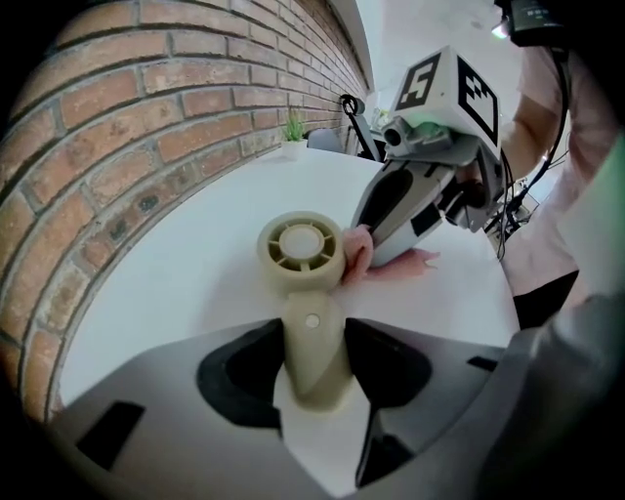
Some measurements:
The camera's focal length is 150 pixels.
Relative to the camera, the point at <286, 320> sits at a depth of 3.5 inches.
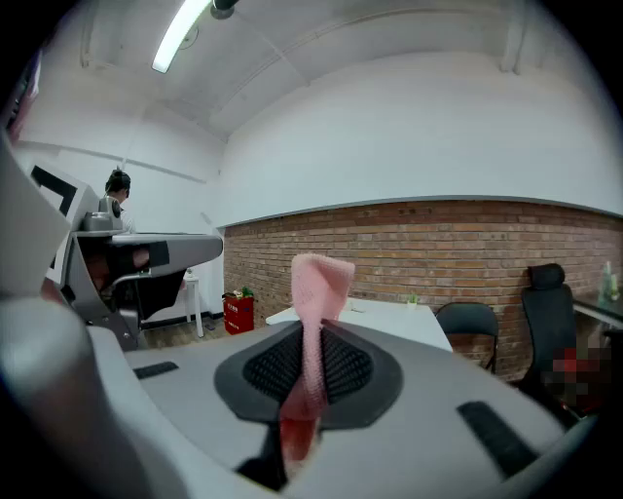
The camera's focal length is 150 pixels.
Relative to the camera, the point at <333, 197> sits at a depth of 40.2 inches.
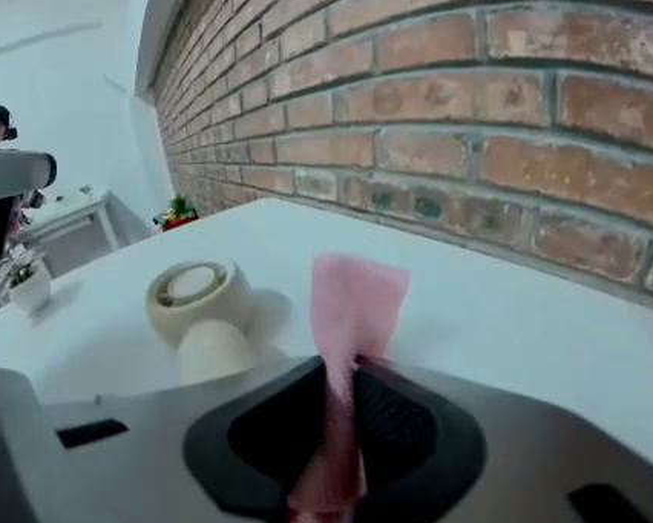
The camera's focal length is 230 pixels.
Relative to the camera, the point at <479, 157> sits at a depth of 7.0 inches.
